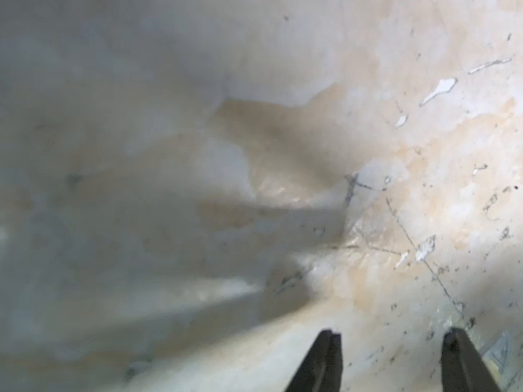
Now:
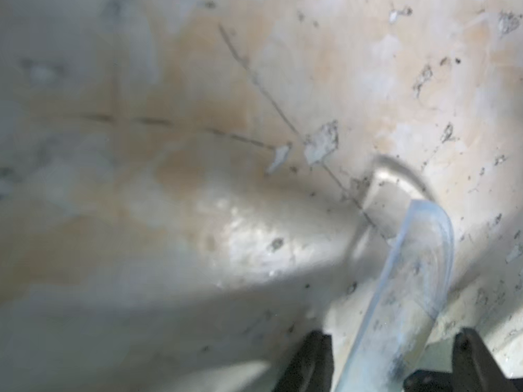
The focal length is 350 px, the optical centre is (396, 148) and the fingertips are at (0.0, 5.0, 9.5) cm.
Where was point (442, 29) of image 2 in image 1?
[506, 171]
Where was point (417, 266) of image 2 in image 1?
[472, 323]
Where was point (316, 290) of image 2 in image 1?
[409, 335]
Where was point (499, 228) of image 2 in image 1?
out of view
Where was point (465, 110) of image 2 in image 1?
[519, 216]
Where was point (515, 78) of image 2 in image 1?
out of view
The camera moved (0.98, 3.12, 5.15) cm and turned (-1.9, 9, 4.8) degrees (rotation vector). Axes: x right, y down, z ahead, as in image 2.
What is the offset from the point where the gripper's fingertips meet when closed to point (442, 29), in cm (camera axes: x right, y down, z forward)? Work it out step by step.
Same point in image 1: (506, 171)
Lens distortion: small
With the camera's turn undone = (506, 171) rotated by (1.9, -9, -4.8) degrees = (449, 152)
Parallax in y = 152 - 29 = 123 px
Pixels from centre = 152 - 148 = 4 px
Depth = (focal length × move down - pixels from centre × move ahead) / parallax = (350 × 3.12 - 4 × 5.15) / 123 = (1092 - 20.6) / 123 = 1071.4 / 123 = 8.7 cm
Right of the camera ≈ 1.1 cm
Down from the camera ≈ -2.8 cm
From the fingertips = (right, down, depth) - fingertips = (1.1, -2.8, 8.7) - (0.0, 5.0, 9.5) = (1.1, -7.8, -0.8) cm
Is that point where the fingertips would close? no
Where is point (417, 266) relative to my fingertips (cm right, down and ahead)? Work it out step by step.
Same point in image 1: (472, 323)
Lens distortion: small, but non-square pixels can throw off triangulation
Depth ≈ 11.8 cm
Right of the camera ≈ 0.7 cm
Down from the camera ≈ 3.7 cm
From the fingertips = (right, down, depth) - fingertips = (0.7, 3.7, 11.8) - (0.0, 5.0, 9.5) = (0.7, -1.3, 2.3) cm
Is that point where the fingertips would close? no
